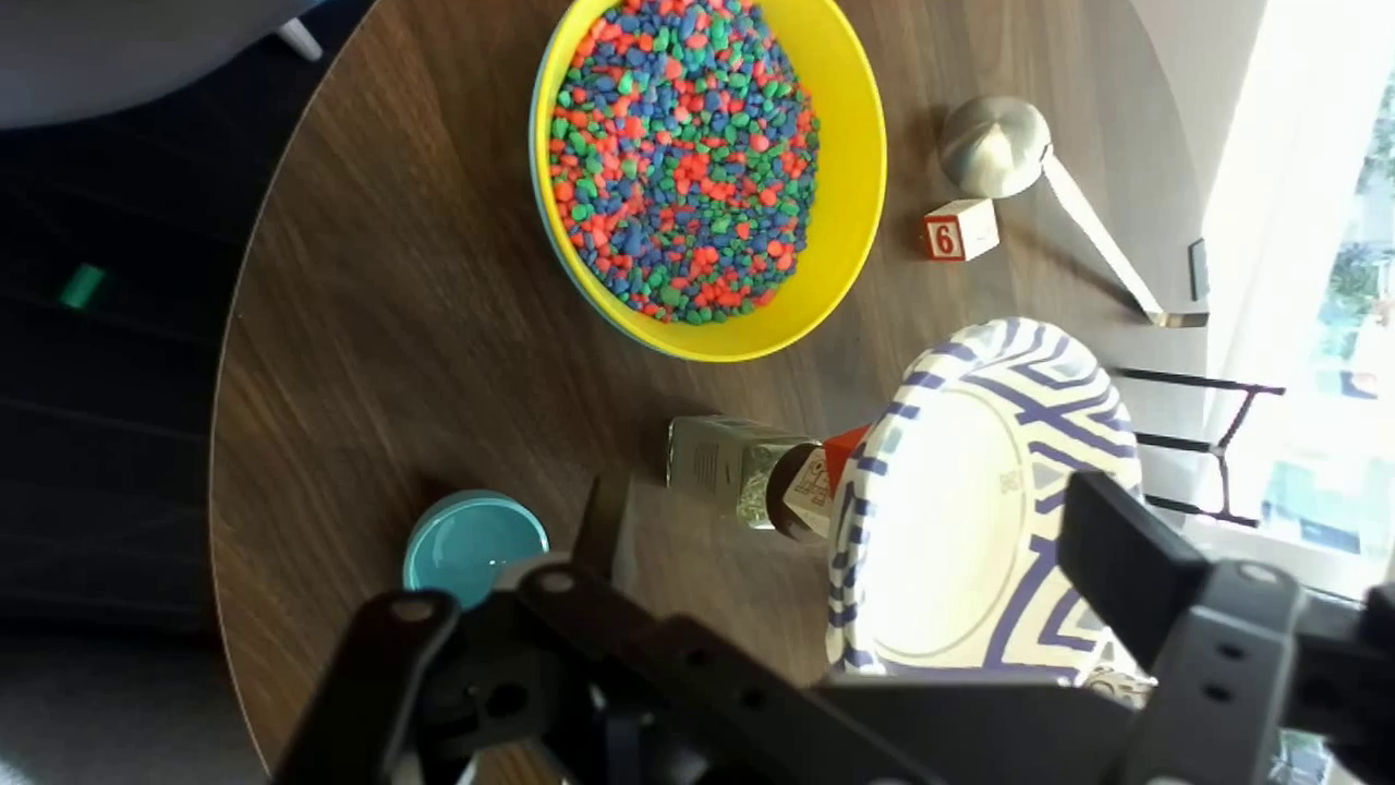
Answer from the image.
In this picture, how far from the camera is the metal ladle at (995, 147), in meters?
0.452 meters
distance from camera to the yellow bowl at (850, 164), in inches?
14.9 inches
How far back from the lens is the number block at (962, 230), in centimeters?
46.7 centimeters
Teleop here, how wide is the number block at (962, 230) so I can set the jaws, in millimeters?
42 millimeters
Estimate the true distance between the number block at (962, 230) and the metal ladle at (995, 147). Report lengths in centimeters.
4.8 centimeters
